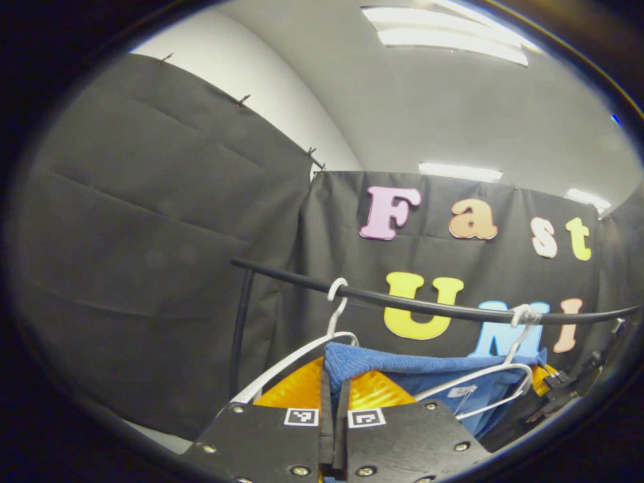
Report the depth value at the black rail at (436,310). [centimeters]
21.5 cm

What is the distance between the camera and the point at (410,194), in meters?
0.981 m

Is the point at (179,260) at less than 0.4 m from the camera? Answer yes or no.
no

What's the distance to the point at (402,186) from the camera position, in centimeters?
102.2 cm

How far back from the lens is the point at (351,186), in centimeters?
111.8 cm

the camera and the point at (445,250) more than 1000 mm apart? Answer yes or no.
no

